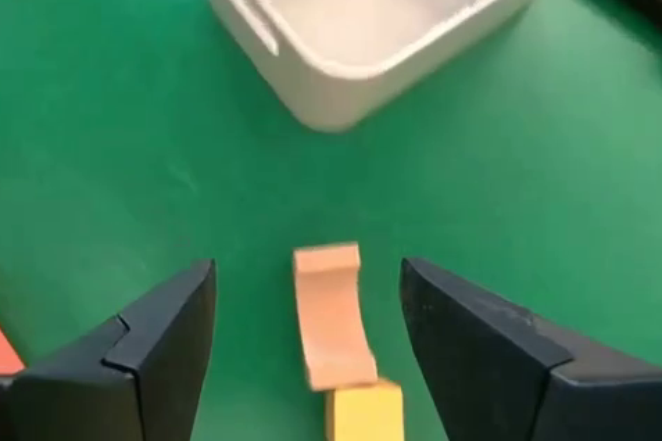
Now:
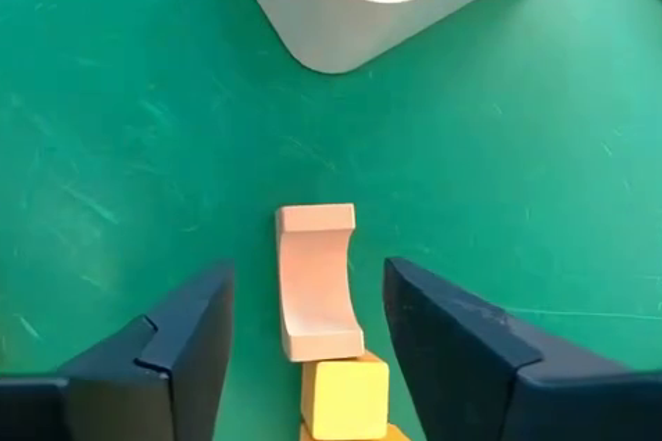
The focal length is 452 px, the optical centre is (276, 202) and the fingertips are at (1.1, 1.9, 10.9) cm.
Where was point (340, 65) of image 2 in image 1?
[337, 126]
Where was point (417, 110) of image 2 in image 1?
[412, 158]
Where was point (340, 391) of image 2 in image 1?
[358, 416]
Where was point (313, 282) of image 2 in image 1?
[328, 316]
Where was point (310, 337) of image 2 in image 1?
[327, 367]
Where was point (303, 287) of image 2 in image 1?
[319, 322]
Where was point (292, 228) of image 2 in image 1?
[304, 268]
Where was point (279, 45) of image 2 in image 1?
[286, 112]
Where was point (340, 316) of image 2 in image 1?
[354, 347]
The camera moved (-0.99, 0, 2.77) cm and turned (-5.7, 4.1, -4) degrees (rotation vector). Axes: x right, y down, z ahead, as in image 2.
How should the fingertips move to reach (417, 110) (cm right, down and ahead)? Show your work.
Same point in image 1: (412, 158)
Lens distortion: small
Corrected for the turn = (412, 158) rotated by (5.7, -4.1, 4) degrees = (383, 122)
Shift in x = 383 − 417 = -34 px
Pixels from centre = 383 − 276 = 107 px
Depth = (focal length × move right − pixels from centre × move ahead) ÷ shift = (452 × (-0.99) − 107 × 2.77) ÷ (-34) = (-447.48 − 296.39) ÷ (-34) = -743.87 ÷ (-34) = 21.9 cm
Right of the camera = (x − centre x) × depth ÷ focal length = (417 − 276) × 21.9 ÷ 452 = 6.8 cm
Down from the camera = (y − centre y) × depth ÷ focal length = (110 − 202) × 21.9 ÷ 452 = -4.5 cm
Offset = (right, down, depth) − fingertips = (6.8, -4.5, 21.9) − (1.1, 1.9, 10.9) = (5.7, -6.4, 11.0) cm
If I closed now, would that point be between the fingertips? no
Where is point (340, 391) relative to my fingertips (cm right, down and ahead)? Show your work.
Same point in image 1: (358, 416)
Lens distortion: small
Corrected for the turn = (358, 416) rotated by (5.7, -4.1, 4) degrees = (310, 365)
Shift in x = 310 − 340 = -30 px
Pixels from centre = 310 − 276 = 34 px
Depth = (focal length × move right − pixels from centre × move ahead) ÷ shift = (452 × (-0.99) − 34 × 2.77) ÷ (-30) = (-447.48 − 94.18) ÷ (-30) = -541.66 ÷ (-30) = 18.1 cm
Right of the camera = (x − centre x) × depth ÷ focal length = (340 − 276) × 18.1 ÷ 452 = 2.6 cm
Down from the camera = (y − centre y) × depth ÷ focal length = (391 − 202) × 18.1 ÷ 452 = 7.6 cm
Offset = (right, down, depth) − fingertips = (2.6, 7.6, 18.1) − (1.1, 1.9, 10.9) = (1.5, 5.7, 7.2) cm
If I closed now, would that point be between the fingertips? no
